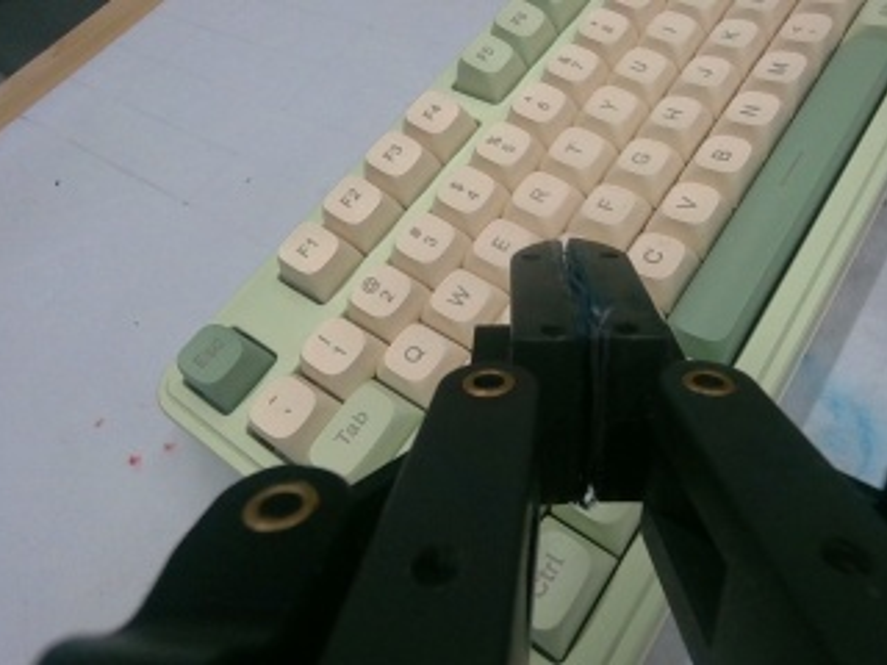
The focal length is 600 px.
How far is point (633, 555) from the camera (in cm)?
12.4
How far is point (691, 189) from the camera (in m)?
0.159
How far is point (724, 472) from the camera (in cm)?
6.3
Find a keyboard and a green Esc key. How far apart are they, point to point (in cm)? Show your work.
Keyboard: at (686, 131), depth ≈ 16.9 cm
Green Esc key: at (223, 361), depth ≈ 15.3 cm
Gap in the image plane ≈ 13.8 cm
Depth gap = 16.9 − 15.3 = 1.6 cm
Distance = √(gap in the image plane² + depth gap²) = √(13.8² + 1.6²) = 13.9 cm
